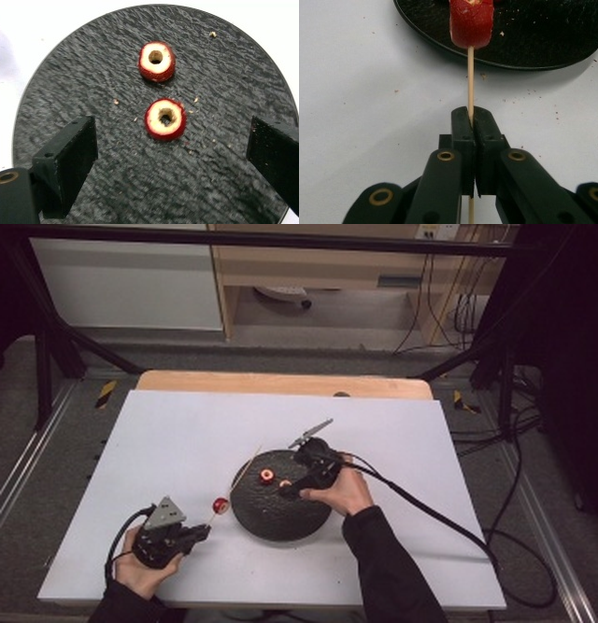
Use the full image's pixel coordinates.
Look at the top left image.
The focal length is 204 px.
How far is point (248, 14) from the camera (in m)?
0.189
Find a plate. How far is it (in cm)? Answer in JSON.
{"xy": [72, 84], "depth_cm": 17.1}
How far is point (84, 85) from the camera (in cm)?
17.2
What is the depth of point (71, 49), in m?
0.174
